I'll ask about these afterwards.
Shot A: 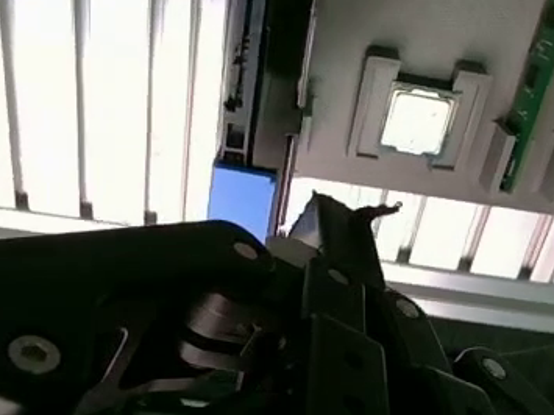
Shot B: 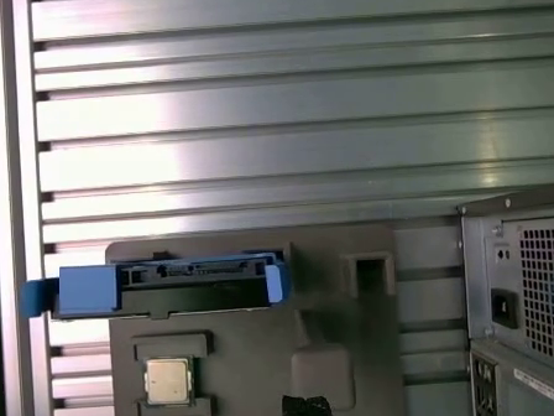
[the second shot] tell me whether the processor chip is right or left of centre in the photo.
Left
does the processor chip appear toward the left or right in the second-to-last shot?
Right
